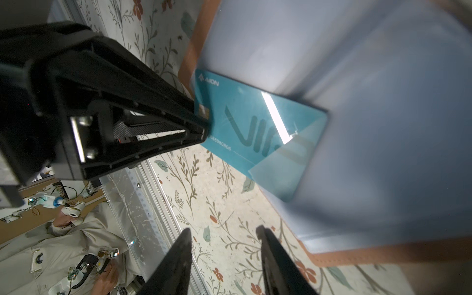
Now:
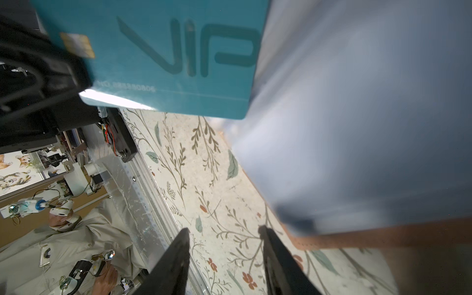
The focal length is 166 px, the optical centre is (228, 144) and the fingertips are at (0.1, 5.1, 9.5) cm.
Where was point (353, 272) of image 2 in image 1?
[366, 286]
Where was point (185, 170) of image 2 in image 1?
[196, 181]
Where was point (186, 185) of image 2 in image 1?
[197, 195]
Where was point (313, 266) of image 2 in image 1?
[326, 280]
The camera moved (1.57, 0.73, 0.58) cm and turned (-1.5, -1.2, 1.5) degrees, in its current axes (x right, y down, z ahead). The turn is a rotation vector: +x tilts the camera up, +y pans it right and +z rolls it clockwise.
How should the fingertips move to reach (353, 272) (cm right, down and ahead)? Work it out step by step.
Same point in image 1: (366, 286)
Lens distortion: small
Without the rotation = (366, 286) rotated by (1.5, 1.2, -1.5) degrees = (373, 277)
Shift in x = 373 - 353 = 20 px
Pixels from centre = 373 - 228 = 145 px
Depth = (focal length * move right - pixels from centre * move ahead) / shift = (166 * 1.57 - 145 * 0.58) / 20 = (260.62 - 84.1) / 20 = 176.52 / 20 = 8.8 cm
Right of the camera: about 6.7 cm
Down from the camera: about 6.4 cm
Offset = (right, down, depth) - fingertips = (6.7, 6.4, 8.8) - (0.1, 5.1, 9.5) = (6.6, 1.3, -0.7) cm
If I closed now, would that point be between the fingertips? no
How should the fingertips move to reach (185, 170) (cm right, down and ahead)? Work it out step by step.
Same point in image 1: (196, 181)
Lens distortion: small
Without the rotation = (196, 181) rotated by (1.5, 1.2, -1.5) degrees = (201, 177)
Shift in x = 201 - 185 = 16 px
Pixels from centre = 201 - 228 = -27 px
Depth = (focal length * move right - pixels from centre * move ahead) / shift = (166 * 1.57 - (-27) * 0.58) / 16 = (260.62 - (-15.66)) / 16 = 276.28 / 16 = 17.3 cm
Right of the camera: about -4.5 cm
Down from the camera: about 2.5 cm
Offset = (right, down, depth) - fingertips = (-4.5, 2.5, 17.3) - (0.1, 5.1, 9.5) = (-4.6, -2.6, 7.8) cm
If I closed now, would that point be between the fingertips? no
